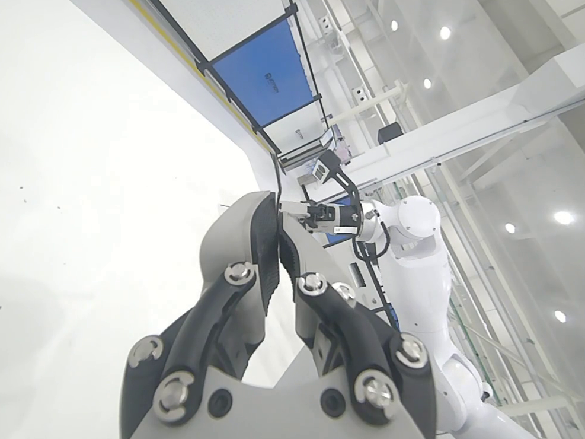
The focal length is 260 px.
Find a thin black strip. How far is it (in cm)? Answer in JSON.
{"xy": [290, 11], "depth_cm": 221.0}
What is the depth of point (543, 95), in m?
3.007
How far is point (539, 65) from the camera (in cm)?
330.7
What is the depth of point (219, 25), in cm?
218.2
